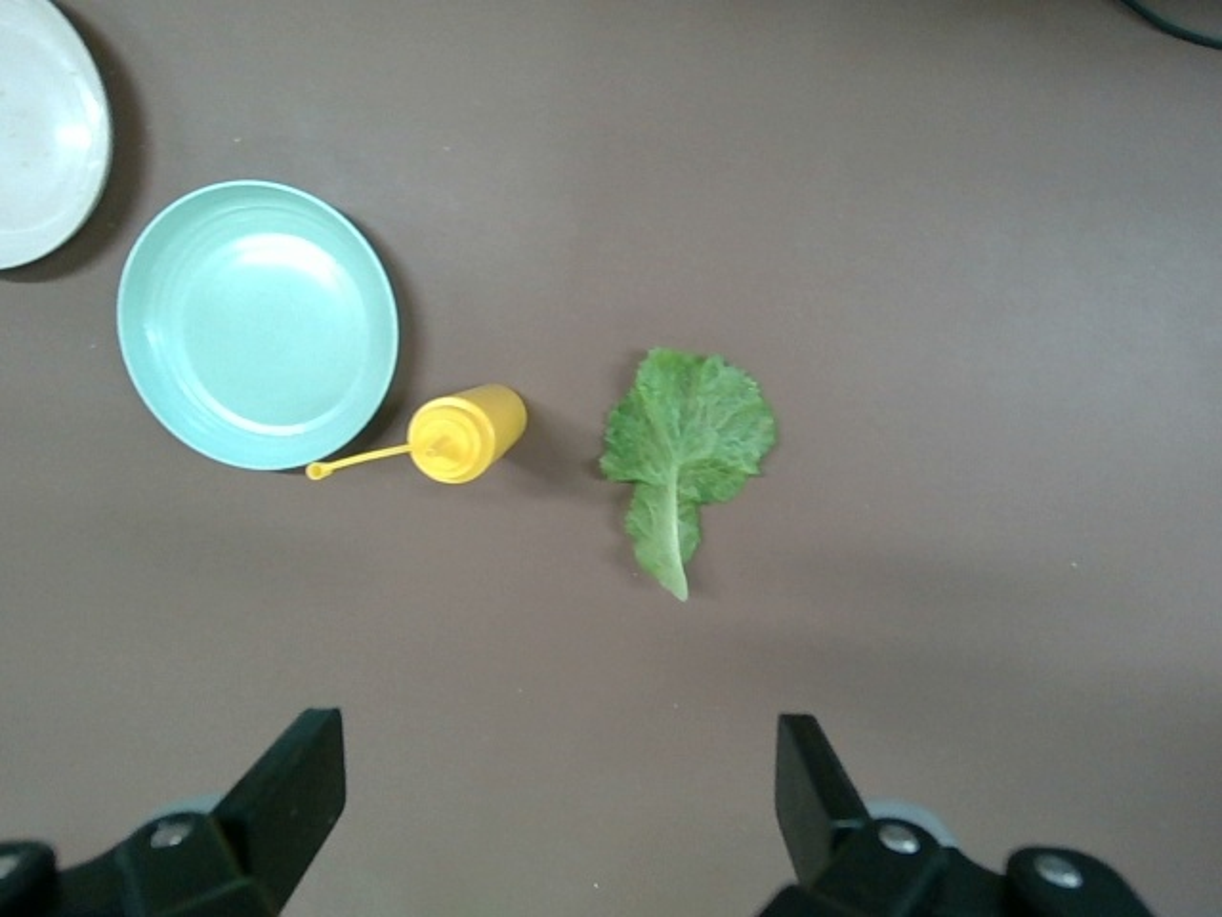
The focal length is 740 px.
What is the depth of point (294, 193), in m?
0.494
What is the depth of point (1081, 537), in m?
0.536
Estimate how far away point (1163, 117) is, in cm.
48.9
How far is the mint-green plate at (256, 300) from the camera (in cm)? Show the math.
Actual size ≈ 19.8 cm
Opposite edges: (258, 182), (258, 469)
Size in the image = 469 - 182 = 287 px
Distance = focal length · actual size / size in the image = 740 · 19.8 / 287 = 51.1 cm
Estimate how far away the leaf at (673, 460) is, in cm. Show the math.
Actual size ≈ 14.1 cm
Opposite edges: (630, 537), (729, 365)
Size in the image = √((729 - 630)² + (537 - 365)²) = 198 px
Distance = focal length · actual size / size in the image = 740 · 14.1 / 198 = 52.7 cm
